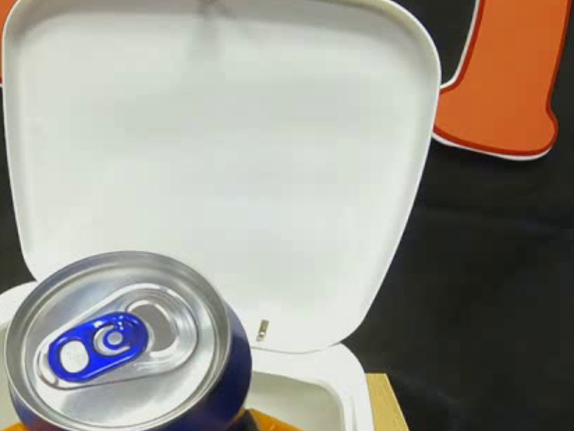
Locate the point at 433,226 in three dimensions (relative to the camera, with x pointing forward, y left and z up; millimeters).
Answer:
(412, -141, -10)

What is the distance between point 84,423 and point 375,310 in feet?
1.357

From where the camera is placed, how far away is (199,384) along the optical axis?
9.4cm

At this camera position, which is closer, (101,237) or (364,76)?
(364,76)

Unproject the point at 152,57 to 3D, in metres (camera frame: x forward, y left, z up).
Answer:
(0.157, 0.047, 0.069)

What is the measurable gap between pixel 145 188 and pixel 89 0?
92 mm

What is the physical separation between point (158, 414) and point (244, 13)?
0.483 feet

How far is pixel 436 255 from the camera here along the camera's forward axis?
43.2cm

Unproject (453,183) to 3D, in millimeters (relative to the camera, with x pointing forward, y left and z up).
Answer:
(387, -153, 32)

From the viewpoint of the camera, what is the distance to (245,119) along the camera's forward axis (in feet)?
0.554

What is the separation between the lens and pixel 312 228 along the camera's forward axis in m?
0.185

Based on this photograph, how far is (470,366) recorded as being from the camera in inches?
20.71

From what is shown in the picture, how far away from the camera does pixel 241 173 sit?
0.584 ft

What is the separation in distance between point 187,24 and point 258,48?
0.092 feet

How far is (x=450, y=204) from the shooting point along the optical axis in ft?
1.309

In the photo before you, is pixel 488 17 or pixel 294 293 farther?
pixel 488 17

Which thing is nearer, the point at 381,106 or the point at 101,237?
the point at 381,106

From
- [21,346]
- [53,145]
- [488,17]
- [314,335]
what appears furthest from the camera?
[488,17]

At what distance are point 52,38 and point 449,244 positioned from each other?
1.278ft

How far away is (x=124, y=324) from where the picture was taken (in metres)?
0.096

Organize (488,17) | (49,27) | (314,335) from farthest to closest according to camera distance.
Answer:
1. (488,17)
2. (314,335)
3. (49,27)

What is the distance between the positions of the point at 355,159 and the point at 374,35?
54mm

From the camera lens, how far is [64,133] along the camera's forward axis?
170mm
